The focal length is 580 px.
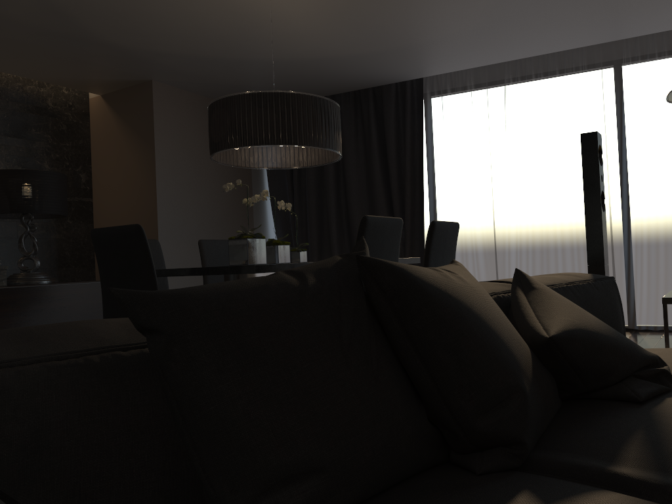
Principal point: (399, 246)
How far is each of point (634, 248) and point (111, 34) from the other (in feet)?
15.2

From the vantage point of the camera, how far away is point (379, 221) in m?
2.73

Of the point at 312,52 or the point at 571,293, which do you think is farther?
the point at 312,52

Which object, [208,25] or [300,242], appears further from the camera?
[300,242]

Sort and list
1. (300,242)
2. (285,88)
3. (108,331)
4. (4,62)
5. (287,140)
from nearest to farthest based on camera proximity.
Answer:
1. (108,331)
2. (287,140)
3. (4,62)
4. (285,88)
5. (300,242)

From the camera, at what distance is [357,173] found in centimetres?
622

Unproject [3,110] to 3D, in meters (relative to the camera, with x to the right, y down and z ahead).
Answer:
(-3.48, -1.19, 5.08)

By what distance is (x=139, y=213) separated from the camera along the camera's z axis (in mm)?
5392

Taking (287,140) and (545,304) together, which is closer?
(545,304)

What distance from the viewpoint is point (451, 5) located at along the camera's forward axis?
13.2 feet

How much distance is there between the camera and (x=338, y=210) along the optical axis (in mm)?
6277

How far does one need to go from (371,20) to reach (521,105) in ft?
6.71

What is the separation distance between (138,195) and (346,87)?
2.26 meters

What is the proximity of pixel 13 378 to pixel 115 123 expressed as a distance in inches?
220

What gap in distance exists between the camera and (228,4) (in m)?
3.85

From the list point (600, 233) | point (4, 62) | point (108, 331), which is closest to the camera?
point (108, 331)

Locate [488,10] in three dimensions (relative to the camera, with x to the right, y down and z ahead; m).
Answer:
(0.64, -1.69, 4.12)

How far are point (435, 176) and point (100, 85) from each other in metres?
3.32

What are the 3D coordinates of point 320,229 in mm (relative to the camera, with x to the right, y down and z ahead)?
(-868, -186, 6348)

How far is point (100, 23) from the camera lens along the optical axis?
159 inches

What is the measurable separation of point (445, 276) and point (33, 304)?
180 inches

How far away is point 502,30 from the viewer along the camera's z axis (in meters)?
4.51

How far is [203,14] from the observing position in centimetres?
397
